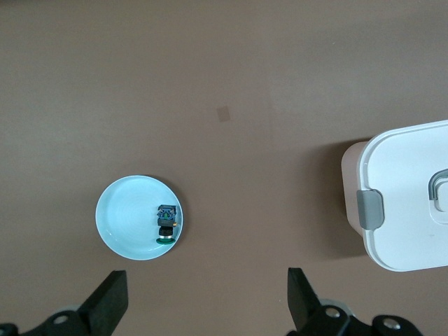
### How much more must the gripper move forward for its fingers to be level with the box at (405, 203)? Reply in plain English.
I'd say 10.2 inches.

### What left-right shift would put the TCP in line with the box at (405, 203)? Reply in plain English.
Best guess: 11.5 inches right.

